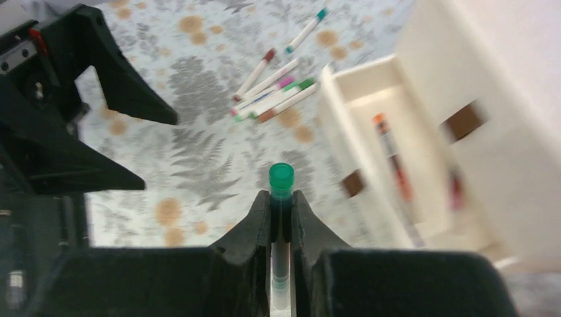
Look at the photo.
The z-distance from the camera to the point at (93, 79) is 0.510 m.
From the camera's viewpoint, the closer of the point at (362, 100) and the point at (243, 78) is the point at (362, 100).
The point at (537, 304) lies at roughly 0.370 m from the camera.
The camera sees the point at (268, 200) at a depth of 0.124 m.
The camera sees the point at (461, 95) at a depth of 0.242 m.
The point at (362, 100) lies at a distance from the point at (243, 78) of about 0.224 m.
